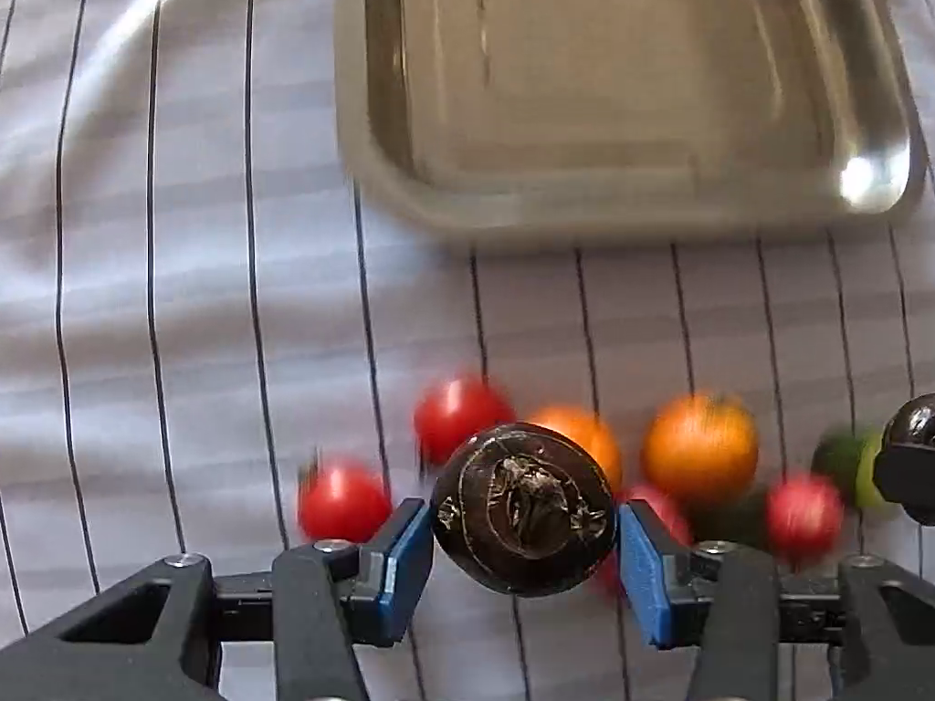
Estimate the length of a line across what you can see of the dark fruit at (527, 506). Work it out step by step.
True size ≈ 3.7 cm
Edge pixels: (468, 575), (580, 447)
Size in the image = √((580 - 468)² + (575 - 447)²) = 170 px
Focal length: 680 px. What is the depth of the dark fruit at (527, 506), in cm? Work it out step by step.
Distance from the camera = focal length × true size / size in the image = 680 × 3.7 / 170 = 14.8 cm
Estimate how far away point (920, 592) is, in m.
0.08
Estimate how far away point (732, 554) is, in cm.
10.2
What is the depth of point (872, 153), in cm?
28.4
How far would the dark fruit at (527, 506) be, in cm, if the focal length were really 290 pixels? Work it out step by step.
Distance from the camera = focal length × true size / size in the image = 290 × 3.7 / 170 = 6.3 cm
